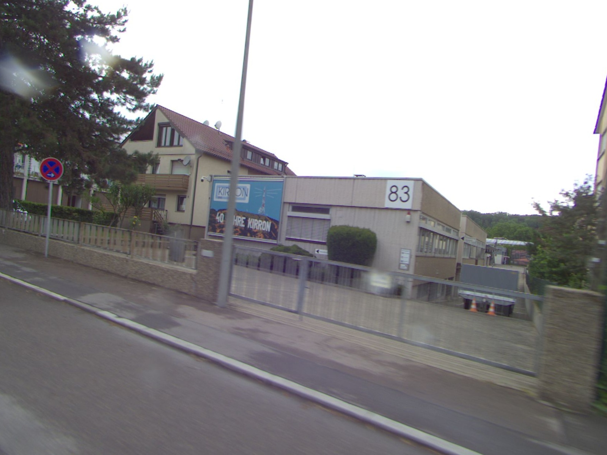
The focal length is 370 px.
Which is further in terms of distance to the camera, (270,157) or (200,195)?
(270,157)

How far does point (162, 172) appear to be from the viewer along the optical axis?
29.9 meters

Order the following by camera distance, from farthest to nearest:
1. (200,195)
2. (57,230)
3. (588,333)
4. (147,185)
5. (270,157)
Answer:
(270,157)
(200,195)
(147,185)
(57,230)
(588,333)

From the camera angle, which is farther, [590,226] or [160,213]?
[160,213]

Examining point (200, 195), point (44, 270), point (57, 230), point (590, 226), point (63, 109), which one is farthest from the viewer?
point (200, 195)

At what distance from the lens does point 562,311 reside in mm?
4301

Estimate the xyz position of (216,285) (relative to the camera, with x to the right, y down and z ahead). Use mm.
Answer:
(-1667, 1067, 7118)

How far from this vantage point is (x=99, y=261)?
904cm

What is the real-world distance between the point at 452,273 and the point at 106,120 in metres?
22.0

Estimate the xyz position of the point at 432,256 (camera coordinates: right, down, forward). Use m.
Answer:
(6.75, 1.46, 19.71)

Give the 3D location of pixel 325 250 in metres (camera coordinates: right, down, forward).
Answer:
(1.01, 1.02, 17.25)

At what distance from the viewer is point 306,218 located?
19060 millimetres

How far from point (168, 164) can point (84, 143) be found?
1542 centimetres

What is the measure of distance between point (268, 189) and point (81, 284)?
13.5m

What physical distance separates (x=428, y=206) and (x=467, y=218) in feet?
45.7

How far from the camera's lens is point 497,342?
7944mm

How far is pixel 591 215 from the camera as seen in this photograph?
11.4 metres

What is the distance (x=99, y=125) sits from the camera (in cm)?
1403

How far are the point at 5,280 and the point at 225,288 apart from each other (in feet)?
14.2

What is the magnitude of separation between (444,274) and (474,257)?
51.4 feet

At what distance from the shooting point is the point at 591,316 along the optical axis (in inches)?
164

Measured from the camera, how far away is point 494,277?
1595 cm

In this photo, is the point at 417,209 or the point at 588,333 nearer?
the point at 588,333
